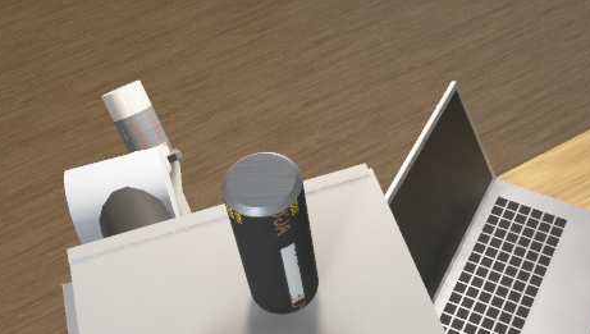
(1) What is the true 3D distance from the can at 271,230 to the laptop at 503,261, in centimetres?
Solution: 75.2 cm
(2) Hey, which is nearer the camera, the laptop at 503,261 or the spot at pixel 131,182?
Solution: the spot at pixel 131,182
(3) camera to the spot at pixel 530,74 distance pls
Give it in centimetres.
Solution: 274.1 cm
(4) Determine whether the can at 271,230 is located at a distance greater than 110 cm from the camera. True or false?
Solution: false
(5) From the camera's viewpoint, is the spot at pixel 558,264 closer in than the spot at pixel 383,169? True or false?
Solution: true
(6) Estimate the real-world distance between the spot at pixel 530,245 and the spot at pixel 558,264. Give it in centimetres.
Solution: 5.1 cm
